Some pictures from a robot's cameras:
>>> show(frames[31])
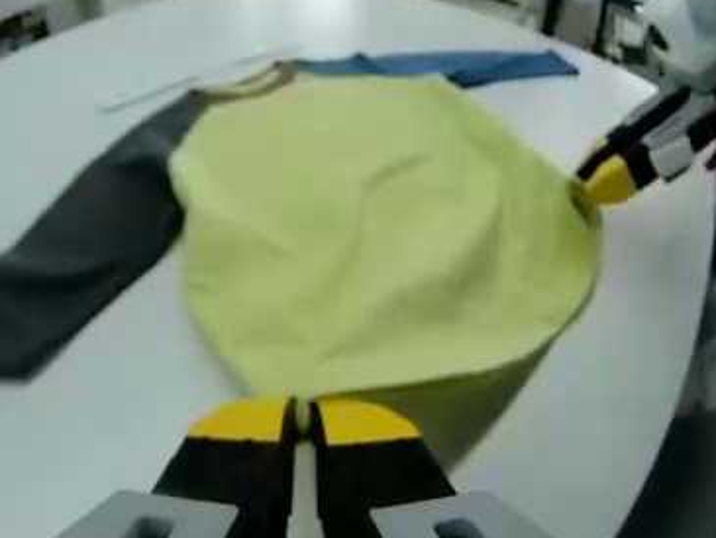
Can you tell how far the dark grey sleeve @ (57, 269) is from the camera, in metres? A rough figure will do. Around 0.23 metres.
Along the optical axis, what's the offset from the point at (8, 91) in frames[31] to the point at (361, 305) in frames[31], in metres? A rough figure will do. Around -0.23 metres.
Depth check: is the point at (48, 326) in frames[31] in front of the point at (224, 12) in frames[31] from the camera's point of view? Yes.
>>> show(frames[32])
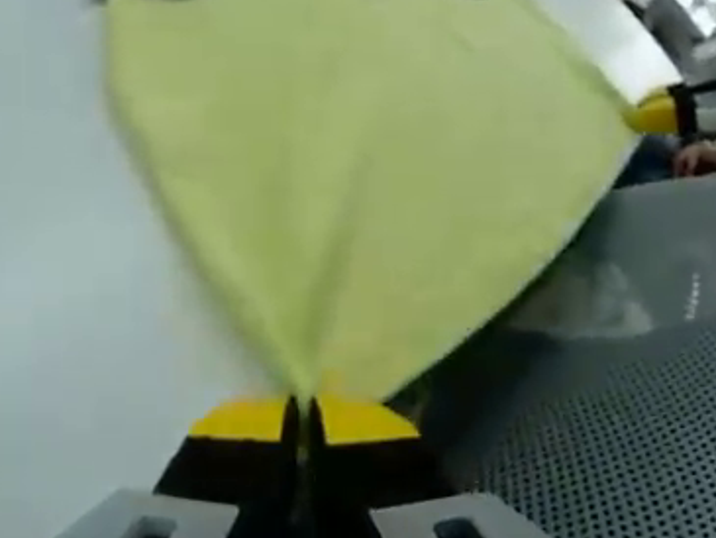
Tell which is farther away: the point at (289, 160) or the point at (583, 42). The point at (583, 42).
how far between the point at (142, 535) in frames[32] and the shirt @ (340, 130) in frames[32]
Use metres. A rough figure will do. Around 0.16 metres.
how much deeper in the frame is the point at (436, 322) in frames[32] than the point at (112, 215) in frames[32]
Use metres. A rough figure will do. Around 0.03 metres.
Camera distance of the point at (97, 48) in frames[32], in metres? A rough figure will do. Around 0.14 metres.
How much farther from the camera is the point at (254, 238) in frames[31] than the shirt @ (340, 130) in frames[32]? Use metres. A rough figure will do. 0.09 metres.
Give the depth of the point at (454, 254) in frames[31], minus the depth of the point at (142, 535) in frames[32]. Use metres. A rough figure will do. 0.20 metres.
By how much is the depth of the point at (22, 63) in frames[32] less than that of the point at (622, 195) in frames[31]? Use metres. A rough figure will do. 0.13 metres.
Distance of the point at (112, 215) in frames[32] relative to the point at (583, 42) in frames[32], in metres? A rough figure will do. Around 0.41 metres.
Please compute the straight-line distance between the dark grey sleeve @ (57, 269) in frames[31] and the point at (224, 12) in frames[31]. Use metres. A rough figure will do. Around 0.67 metres.
